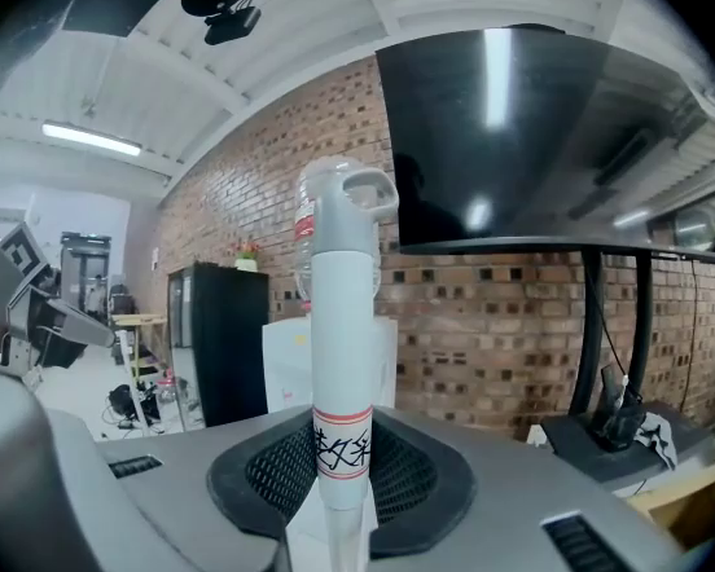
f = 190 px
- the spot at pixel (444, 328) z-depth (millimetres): 685
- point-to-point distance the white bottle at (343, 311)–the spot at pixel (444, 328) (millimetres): 709
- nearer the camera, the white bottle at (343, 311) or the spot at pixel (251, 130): white bottle at (343, 311)
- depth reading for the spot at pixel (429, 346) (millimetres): 701
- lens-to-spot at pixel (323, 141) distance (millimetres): 958
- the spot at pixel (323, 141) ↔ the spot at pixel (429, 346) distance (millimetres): 1155
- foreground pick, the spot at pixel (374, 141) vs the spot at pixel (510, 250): spot at pixel (510, 250)
